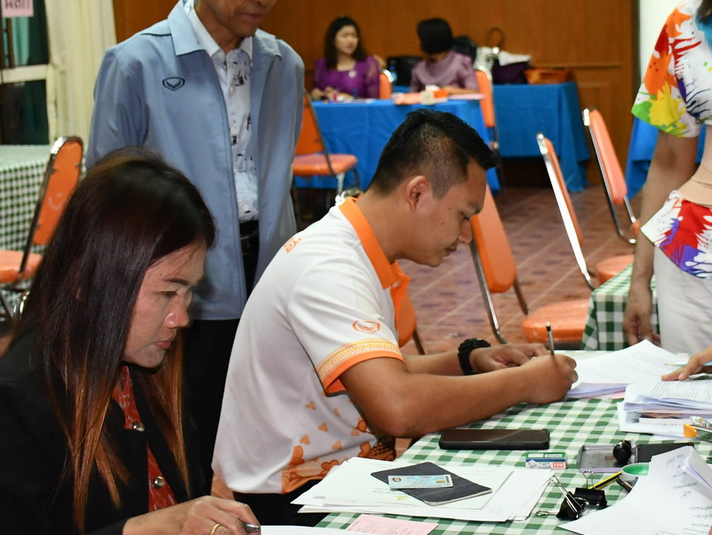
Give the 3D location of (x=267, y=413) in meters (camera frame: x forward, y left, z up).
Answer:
(2.17, 0.14, -0.24)

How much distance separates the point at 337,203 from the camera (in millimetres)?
2295

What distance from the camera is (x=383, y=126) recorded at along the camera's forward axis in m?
8.32

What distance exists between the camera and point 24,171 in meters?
6.40

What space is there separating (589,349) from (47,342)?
6.29 ft

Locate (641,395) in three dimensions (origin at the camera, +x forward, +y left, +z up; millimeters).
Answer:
(2041, -453, -203)

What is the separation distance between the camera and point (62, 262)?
1530 mm

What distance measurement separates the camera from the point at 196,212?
1.61 m

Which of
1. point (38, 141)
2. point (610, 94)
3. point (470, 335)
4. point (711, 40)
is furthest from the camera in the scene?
point (610, 94)

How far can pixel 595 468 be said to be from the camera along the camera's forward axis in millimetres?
1793

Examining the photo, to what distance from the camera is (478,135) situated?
7.23 feet

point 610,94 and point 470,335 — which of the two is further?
point 610,94

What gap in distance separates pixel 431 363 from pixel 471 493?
0.69m

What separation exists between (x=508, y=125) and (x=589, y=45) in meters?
1.30

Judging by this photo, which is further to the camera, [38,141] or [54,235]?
[38,141]

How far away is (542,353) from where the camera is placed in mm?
2337

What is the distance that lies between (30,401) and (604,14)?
9185 mm

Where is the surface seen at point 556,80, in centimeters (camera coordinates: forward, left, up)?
(975, -152, 142)

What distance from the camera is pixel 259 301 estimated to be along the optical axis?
2.16 m

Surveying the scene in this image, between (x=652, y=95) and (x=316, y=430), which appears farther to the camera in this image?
(x=652, y=95)

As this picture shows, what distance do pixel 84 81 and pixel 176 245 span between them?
7.52m

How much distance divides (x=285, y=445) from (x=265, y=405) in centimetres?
7

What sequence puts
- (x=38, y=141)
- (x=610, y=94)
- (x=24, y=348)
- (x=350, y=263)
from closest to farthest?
(x=24, y=348)
(x=350, y=263)
(x=38, y=141)
(x=610, y=94)
